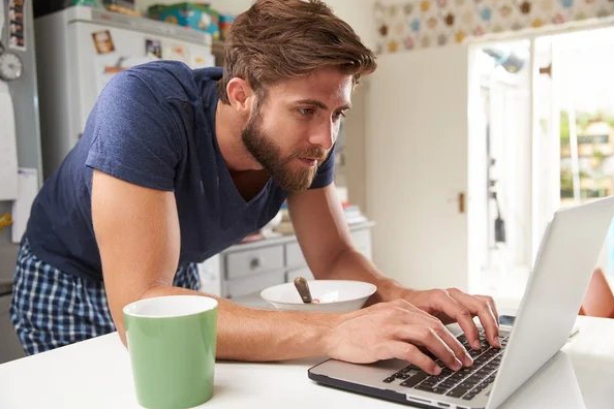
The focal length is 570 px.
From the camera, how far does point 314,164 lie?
3.64ft

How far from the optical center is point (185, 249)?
1192 millimetres

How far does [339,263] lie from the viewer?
126 centimetres

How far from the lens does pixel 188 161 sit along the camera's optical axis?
1.08 m

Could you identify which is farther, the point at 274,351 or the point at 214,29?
the point at 214,29

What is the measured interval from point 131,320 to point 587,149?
19.6 ft

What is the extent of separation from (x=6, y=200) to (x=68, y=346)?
1.35 meters

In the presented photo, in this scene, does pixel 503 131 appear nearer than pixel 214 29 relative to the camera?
No

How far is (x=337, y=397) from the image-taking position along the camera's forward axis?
0.65 meters

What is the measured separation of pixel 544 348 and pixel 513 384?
0.40ft

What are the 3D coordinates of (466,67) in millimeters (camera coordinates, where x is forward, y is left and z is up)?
(4141, -1166, 1000)

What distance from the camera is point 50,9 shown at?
2348 millimetres

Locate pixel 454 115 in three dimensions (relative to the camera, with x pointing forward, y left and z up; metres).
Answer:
(4.22, -1.09, 0.66)

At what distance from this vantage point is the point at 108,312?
118cm

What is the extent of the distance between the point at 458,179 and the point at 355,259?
10.5 feet

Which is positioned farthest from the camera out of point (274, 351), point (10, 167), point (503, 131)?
point (503, 131)

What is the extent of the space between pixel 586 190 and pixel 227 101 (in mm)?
5399

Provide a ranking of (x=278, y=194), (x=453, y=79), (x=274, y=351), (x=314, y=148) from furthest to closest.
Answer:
(x=453, y=79) > (x=278, y=194) > (x=314, y=148) > (x=274, y=351)

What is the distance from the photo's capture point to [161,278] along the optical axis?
85 centimetres

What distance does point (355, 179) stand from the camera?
15.6ft

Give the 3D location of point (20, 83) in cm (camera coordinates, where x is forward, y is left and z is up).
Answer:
(203, 103, 43)

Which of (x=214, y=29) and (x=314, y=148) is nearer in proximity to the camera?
(x=314, y=148)

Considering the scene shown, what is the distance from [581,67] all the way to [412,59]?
90.7 inches
